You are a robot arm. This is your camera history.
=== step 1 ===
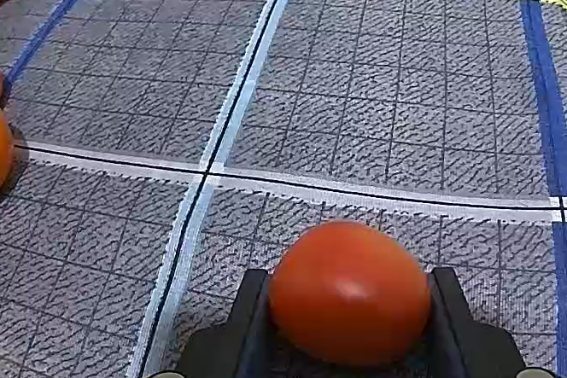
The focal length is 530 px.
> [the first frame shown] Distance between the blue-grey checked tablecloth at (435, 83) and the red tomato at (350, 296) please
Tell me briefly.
Straight line: 0.096 metres.
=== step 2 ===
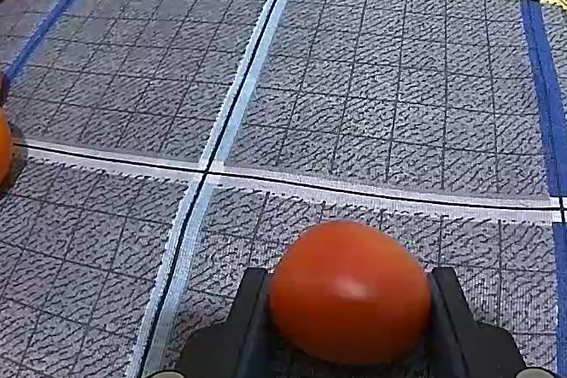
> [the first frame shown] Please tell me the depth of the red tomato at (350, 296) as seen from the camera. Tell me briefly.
0.100 metres or so.
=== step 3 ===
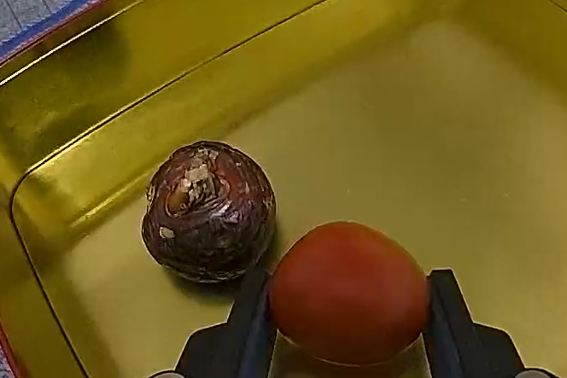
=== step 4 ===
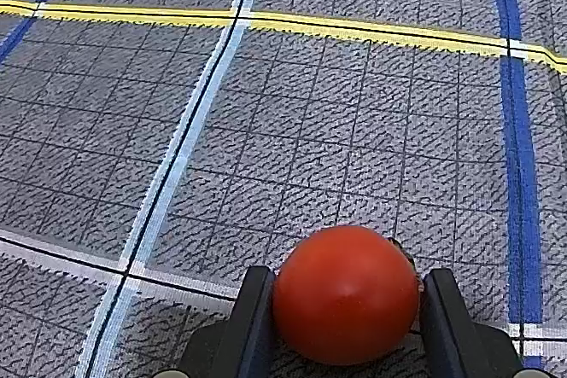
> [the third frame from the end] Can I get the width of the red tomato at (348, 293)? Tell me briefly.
Somewhere near 0.034 metres.
